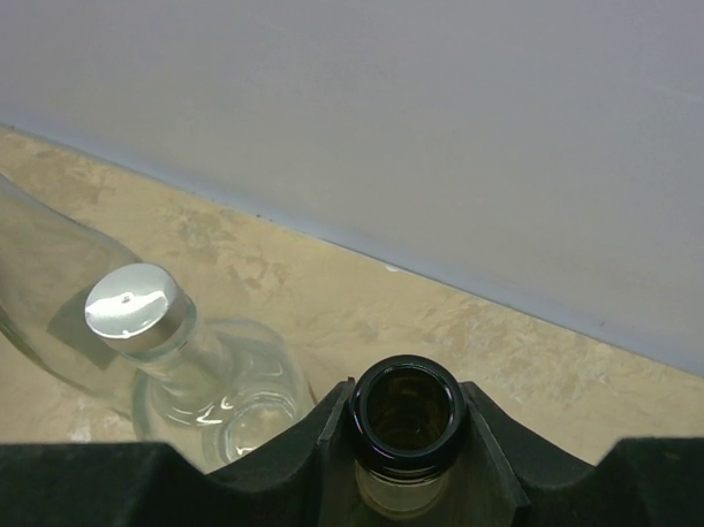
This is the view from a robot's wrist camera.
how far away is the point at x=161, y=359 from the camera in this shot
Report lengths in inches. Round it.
8

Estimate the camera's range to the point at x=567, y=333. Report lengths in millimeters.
424

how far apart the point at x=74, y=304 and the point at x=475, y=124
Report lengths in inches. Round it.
10

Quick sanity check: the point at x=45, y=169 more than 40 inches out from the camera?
Nope.

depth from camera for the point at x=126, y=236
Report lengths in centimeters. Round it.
53

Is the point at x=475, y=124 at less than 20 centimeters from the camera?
Nope.

